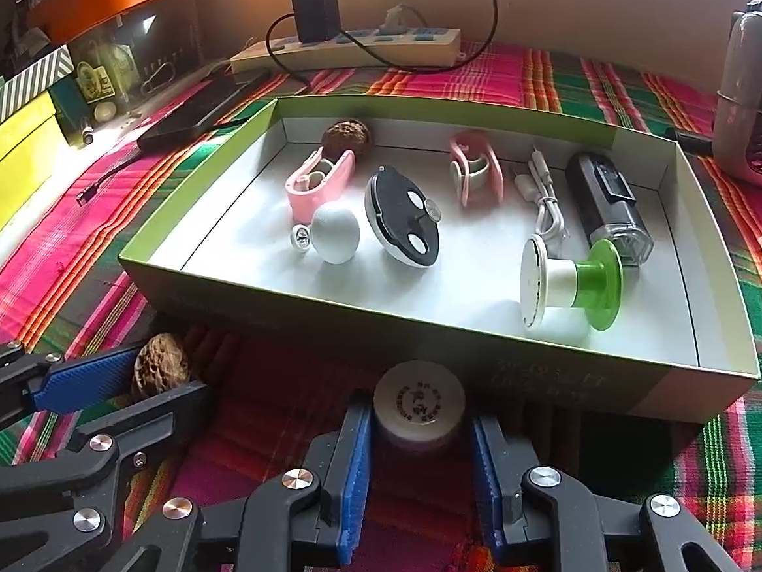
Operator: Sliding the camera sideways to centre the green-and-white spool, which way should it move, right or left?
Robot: Right.
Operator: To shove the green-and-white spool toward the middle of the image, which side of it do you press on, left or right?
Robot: Right.
